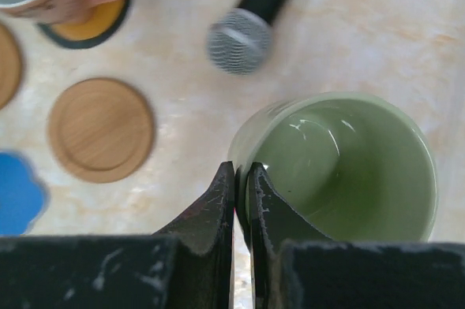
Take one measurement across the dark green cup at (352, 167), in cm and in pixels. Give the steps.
Actual span ≈ 8.6 cm
Endpoints: (234, 167), (433, 167)
Span in pixels = 433 - 234 = 199 px
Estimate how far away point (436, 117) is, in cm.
31.7
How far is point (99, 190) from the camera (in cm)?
30.0
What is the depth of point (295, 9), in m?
0.306
